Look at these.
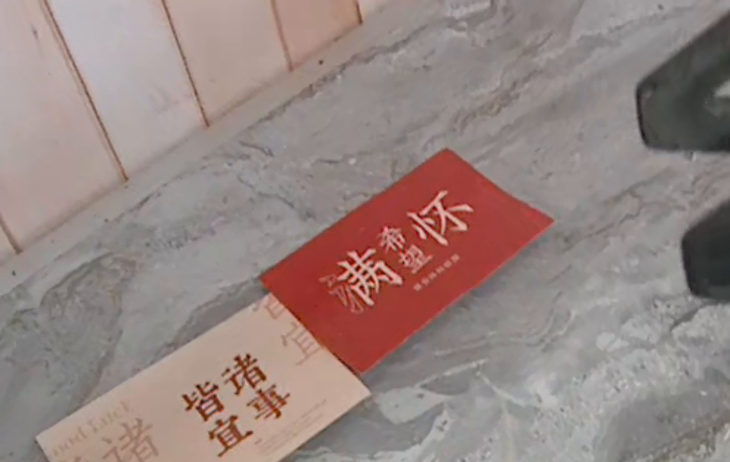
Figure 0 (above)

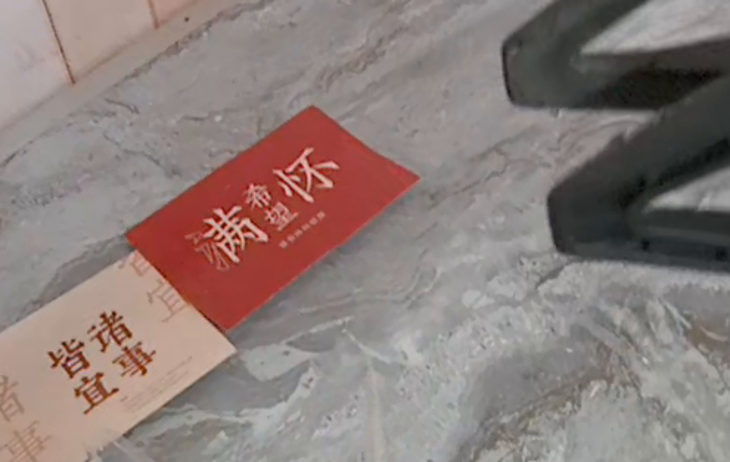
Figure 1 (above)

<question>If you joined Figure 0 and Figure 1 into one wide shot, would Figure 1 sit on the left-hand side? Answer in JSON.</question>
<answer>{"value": "no"}</answer>
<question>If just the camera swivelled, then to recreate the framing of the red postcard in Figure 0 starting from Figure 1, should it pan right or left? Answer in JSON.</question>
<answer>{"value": "left"}</answer>
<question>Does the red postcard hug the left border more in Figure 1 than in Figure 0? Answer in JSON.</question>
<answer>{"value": "yes"}</answer>
